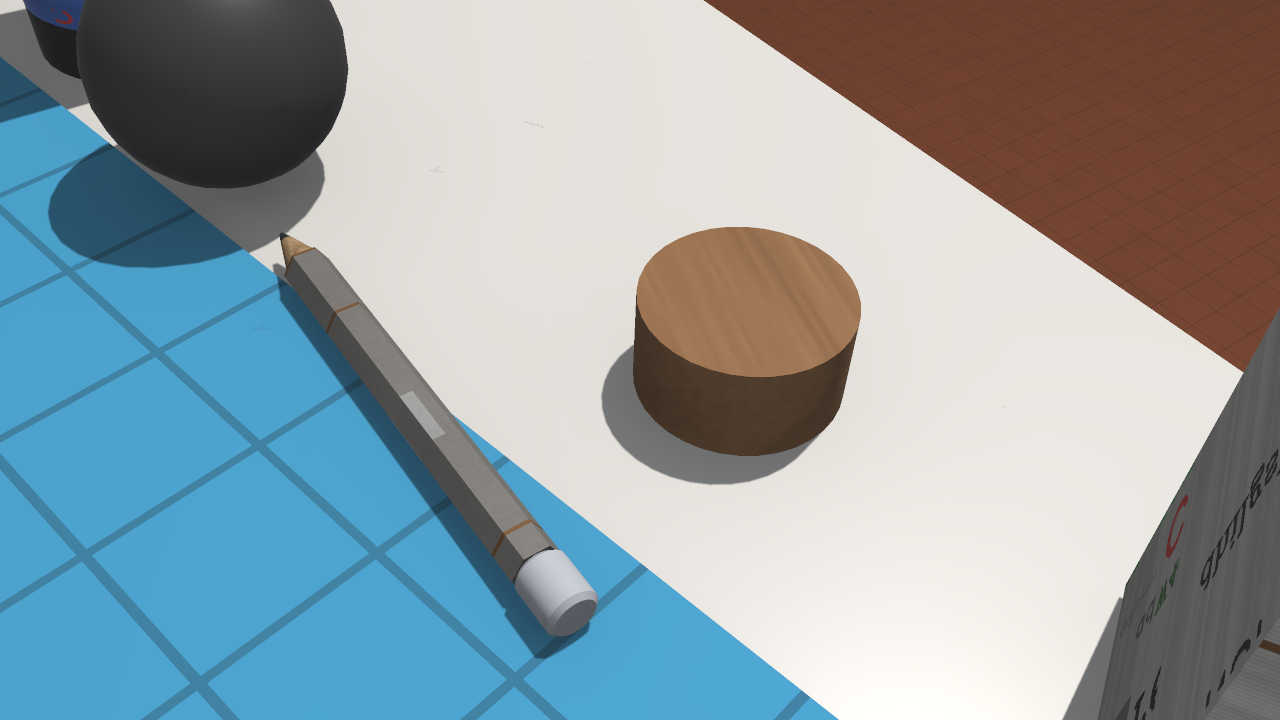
(1) Give me the depth of the cylinder at x=743, y=339. I need it in centimetres.
Solution: around 22.1 centimetres
(2) Please report the distance between the lens and the pencil at x=443, y=446. I need it in centimetres.
Solution: around 21.3 centimetres
(3) I want to know how far the cylinder at x=743, y=339 is from the pencil at x=443, y=446. I need it in centimetres.
Solution: around 5.8 centimetres
(4) Estimate how far from the lens pixel x=627, y=344 is. I need it in centimetres.
Solution: around 25.0 centimetres
(5) distance camera pixel x=659, y=355
I need it in centimetres.
Solution: around 22.2 centimetres
(6) What's the camera's distance to pixel x=684, y=243? I need it in centimetres.
Solution: around 24.0 centimetres
(7) What's the depth of pixel x=1174, y=397 in this frame? I need it in centimetres.
Solution: around 24.4 centimetres
